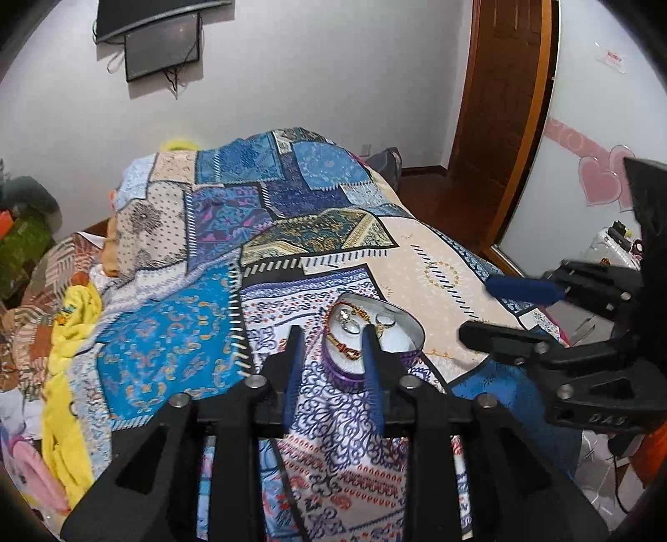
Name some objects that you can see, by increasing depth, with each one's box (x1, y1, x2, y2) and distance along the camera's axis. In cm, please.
- beaded bracelet: [324, 301, 386, 361]; 22.2 cm
- purple heart-shaped box: [322, 292, 425, 393]; 24.7 cm
- patchwork blanket: [0, 128, 559, 542]; 42.8 cm
- yellow cloth: [160, 139, 203, 152]; 109.2 cm
- gray bag: [365, 147, 402, 194]; 152.7 cm

